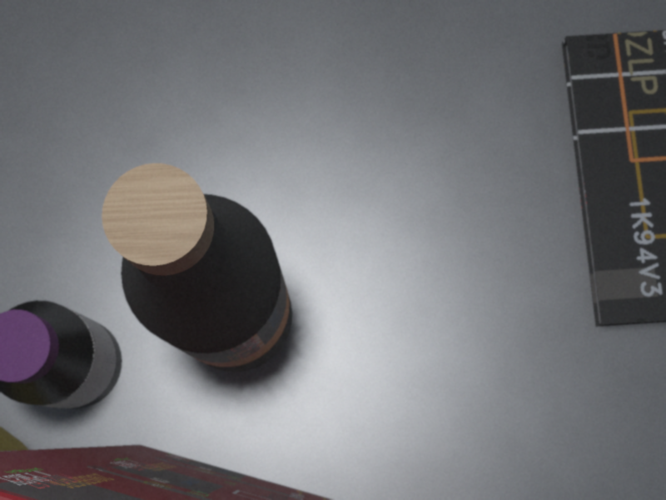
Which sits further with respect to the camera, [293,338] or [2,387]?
[293,338]

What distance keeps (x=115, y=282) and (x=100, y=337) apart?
0.05 metres

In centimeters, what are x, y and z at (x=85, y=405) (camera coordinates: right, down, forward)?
(-12.5, 7.8, 47.7)

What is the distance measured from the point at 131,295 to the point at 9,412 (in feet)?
0.59

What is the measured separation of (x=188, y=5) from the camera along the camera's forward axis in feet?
1.74

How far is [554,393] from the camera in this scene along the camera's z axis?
1.605 feet

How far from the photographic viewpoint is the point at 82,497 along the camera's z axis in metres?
0.23

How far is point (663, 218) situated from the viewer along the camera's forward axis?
49.5 cm

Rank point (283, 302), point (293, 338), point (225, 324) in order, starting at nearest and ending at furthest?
point (225, 324) → point (283, 302) → point (293, 338)

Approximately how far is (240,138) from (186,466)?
18.2cm

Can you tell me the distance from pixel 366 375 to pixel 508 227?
0.11 meters

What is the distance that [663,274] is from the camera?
490 mm

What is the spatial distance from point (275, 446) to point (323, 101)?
187mm

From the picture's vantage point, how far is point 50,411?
487mm

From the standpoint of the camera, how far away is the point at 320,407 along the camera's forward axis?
0.49 metres

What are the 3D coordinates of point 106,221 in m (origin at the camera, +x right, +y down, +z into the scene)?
(-0.065, -0.008, 0.270)

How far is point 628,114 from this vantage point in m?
0.51

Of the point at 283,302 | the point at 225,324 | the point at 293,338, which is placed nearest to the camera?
the point at 225,324

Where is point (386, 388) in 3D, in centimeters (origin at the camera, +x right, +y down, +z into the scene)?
(2.8, 7.2, 48.9)

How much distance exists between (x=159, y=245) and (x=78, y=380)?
0.18m

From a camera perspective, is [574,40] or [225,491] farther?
[574,40]

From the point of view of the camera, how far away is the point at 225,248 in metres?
0.31
